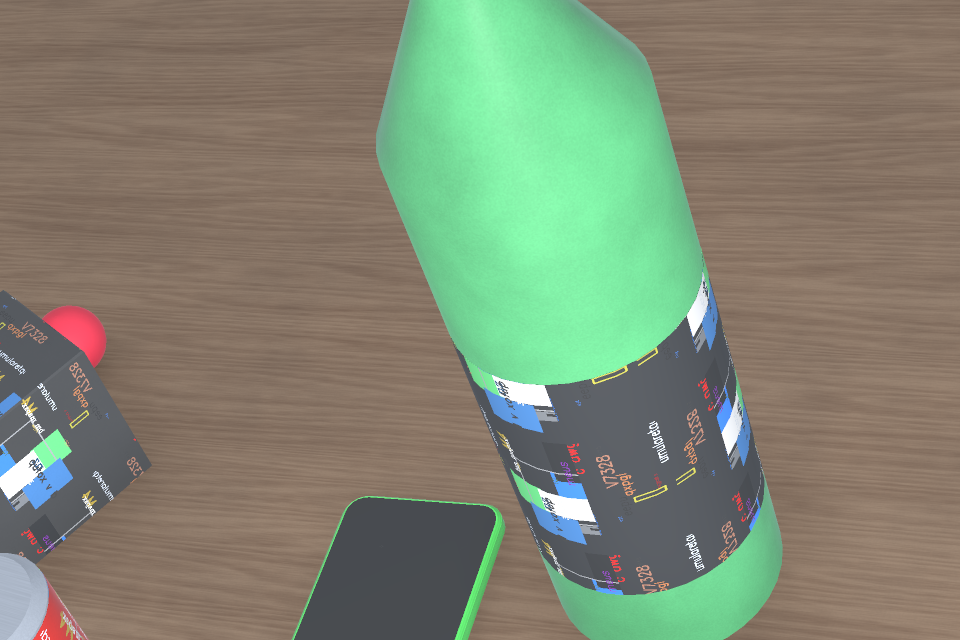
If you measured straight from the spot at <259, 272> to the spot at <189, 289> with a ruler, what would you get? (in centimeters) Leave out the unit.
3.5
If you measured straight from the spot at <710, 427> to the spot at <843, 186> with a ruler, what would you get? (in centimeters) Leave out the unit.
24.3
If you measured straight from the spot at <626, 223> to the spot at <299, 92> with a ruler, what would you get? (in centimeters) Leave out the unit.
46.5
